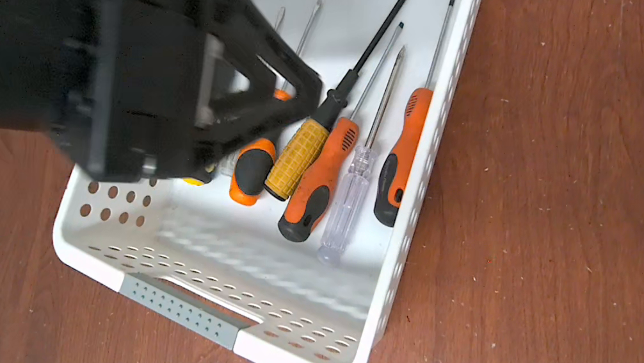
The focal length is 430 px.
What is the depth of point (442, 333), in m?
0.259
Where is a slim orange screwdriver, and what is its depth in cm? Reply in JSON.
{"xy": [392, 187], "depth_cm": 25.3}
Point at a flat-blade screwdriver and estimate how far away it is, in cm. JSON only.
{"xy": [349, 203], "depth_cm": 29.0}
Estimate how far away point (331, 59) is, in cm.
31.3
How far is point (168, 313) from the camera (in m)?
0.226
